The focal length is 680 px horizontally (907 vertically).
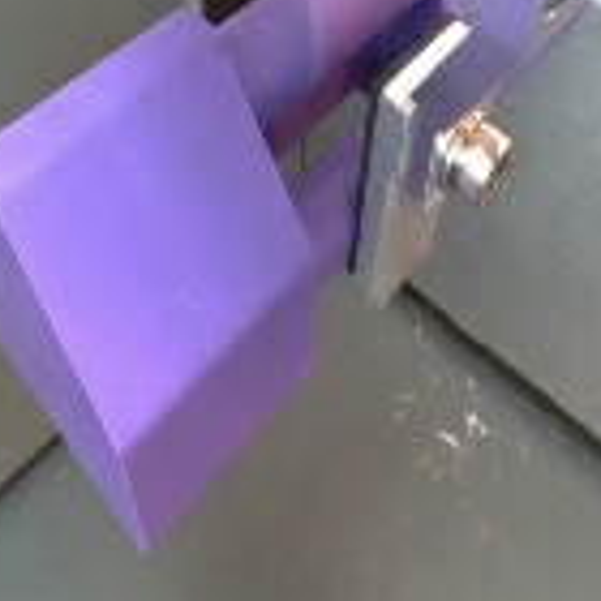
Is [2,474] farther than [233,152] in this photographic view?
Yes

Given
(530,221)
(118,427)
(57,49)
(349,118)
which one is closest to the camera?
(118,427)

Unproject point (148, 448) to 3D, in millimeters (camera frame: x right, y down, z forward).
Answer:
(-24, 17, 103)

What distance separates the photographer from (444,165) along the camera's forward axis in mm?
116

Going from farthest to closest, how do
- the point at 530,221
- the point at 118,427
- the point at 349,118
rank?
the point at 349,118, the point at 530,221, the point at 118,427

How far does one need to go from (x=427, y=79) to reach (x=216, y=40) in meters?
0.037

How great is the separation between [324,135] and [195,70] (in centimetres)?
27.5

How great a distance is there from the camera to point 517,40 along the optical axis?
113 mm

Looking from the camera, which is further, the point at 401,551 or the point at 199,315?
the point at 401,551

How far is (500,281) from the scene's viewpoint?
33.8 cm

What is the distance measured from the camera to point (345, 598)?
281 mm

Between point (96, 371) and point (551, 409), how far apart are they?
0.283 m

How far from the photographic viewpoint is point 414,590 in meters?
0.285

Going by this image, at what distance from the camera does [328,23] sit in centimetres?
14.0

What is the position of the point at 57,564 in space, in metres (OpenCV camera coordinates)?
(-0.104, 0.085, 0.280)

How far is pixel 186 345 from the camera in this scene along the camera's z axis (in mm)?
107

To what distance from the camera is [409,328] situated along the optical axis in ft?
1.167

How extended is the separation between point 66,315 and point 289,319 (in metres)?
0.043

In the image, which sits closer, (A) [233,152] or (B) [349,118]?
(A) [233,152]

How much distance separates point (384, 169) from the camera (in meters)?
0.123

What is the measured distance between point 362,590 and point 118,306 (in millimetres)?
210

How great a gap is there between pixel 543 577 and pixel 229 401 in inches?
8.70

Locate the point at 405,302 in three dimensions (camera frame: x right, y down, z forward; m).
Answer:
(0.056, 0.001, 0.364)
